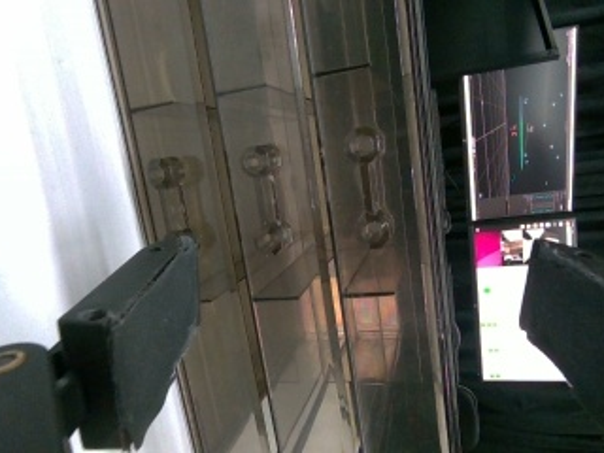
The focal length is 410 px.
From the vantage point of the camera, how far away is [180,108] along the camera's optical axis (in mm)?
140

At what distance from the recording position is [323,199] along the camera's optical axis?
132 mm

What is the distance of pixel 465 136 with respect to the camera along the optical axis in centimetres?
141.4

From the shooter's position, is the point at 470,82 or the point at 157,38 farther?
the point at 470,82

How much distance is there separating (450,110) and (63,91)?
1.484m

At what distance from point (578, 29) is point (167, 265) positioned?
1.704 metres

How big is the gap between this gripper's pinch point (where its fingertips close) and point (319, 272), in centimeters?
2.9

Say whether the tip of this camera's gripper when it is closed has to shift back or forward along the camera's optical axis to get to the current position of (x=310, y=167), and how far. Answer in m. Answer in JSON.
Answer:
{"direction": "forward", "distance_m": 0.020}

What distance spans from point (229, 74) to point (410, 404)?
125 mm

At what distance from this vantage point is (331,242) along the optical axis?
0.135 meters

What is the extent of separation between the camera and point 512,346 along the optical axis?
1524 millimetres

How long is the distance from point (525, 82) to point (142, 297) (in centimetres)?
156.5

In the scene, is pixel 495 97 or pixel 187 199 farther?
pixel 495 97

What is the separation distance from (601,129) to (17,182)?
1914 mm

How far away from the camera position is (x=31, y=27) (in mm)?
119

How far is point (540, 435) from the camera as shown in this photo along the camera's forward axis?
190.5 centimetres

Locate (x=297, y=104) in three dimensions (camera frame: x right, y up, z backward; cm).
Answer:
(-0.1, 3.8, -12.9)

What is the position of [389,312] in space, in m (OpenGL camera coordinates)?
(0.029, -0.028, -0.135)

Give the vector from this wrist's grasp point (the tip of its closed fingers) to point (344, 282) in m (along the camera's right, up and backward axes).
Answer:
(0.001, -0.012, -0.025)

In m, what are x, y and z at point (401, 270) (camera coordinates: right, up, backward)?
(0.032, -0.014, -0.130)

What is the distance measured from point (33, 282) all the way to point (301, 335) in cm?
8.3

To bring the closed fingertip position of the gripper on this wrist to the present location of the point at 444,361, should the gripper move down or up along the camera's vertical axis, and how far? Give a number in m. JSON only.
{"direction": "down", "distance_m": 0.035}

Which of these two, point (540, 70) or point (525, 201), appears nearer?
point (540, 70)

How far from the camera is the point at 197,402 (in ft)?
0.540

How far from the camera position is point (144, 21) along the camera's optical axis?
137mm

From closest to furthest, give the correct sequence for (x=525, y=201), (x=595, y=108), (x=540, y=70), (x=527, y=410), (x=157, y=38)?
1. (x=157, y=38)
2. (x=540, y=70)
3. (x=525, y=201)
4. (x=595, y=108)
5. (x=527, y=410)

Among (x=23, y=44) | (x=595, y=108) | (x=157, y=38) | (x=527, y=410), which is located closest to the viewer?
(x=23, y=44)
